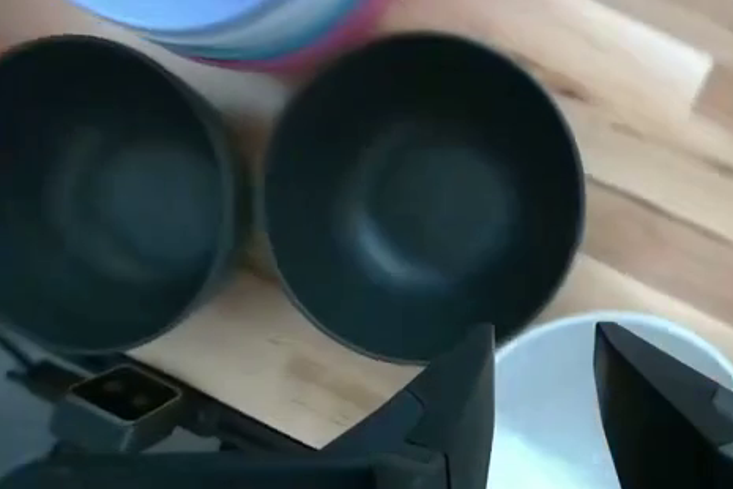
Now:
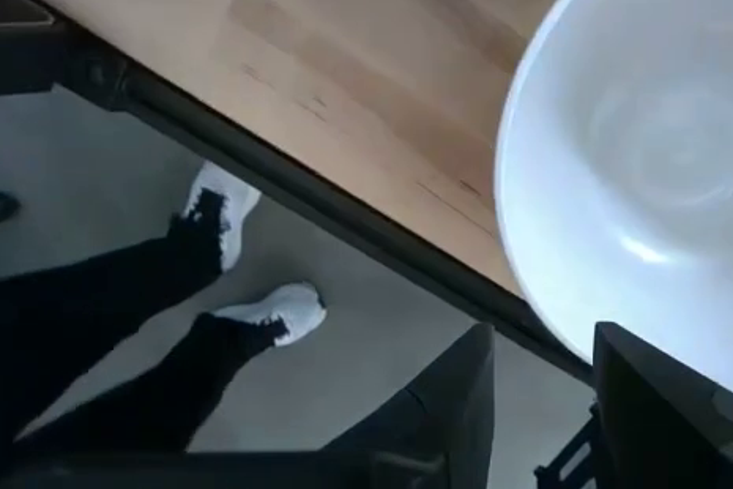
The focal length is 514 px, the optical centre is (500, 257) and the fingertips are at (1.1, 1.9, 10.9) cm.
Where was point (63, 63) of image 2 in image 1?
[182, 414]
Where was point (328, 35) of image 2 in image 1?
[349, 376]
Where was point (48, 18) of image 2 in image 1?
[178, 393]
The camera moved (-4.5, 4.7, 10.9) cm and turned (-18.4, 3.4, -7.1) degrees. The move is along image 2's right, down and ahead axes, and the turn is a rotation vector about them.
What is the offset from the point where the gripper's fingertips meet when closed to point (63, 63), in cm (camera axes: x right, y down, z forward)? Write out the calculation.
Same point in image 1: (182, 414)
Lens distortion: small
Without the rotation = (182, 414) rotated by (18.4, -3.4, 7.1) degrees = (143, 205)
Disparity in y = 205 - 63 = 142 px
Pixels from centre = 205 - 257 = -52 px
Depth = (focal length × move down - pixels from centre × move ahead) / disparity = (514 × 4.7 - (-52) × 10.9) / 142 = (2415.8 - (-566.8)) / 142 = 2982.6 / 142 = 21.0 cm
Right of the camera ≈ -18.1 cm
Down from the camera ≈ -8.1 cm
From the fingertips = (right, down, depth) - fingertips = (-18.1, -8.1, 21.0) - (1.1, 1.9, 10.9) = (-19.2, -10.0, 10.1) cm
Between the fingers? no
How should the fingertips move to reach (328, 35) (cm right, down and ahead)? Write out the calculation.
Same point in image 1: (349, 376)
Lens distortion: small
Without the rotation = (349, 376) rotated by (18.4, -3.4, 7.1) degrees = (314, 188)
Disparity in y = 188 - 35 = 153 px
Pixels from centre = 188 - 257 = -69 px
Depth = (focal length × move down - pixels from centre × move ahead) / disparity = (514 × 4.7 - (-69) × 10.9) / 153 = (2415.8 - (-752.1)) / 153 = 3167.9 / 153 = 20.7 cm
Right of the camera = (x - centre x) × depth / focal length = (328 - 500) × 20.7 / 514 = -6.9 cm
Down from the camera = (y - centre y) × depth / focal length = (35 - 257) × 20.7 / 514 = -8.9 cm
From the fingertips = (right, down, depth) - fingertips = (-6.9, -8.9, 20.7) - (1.1, 1.9, 10.9) = (-8.0, -10.8, 9.8) cm
Between the fingers? no
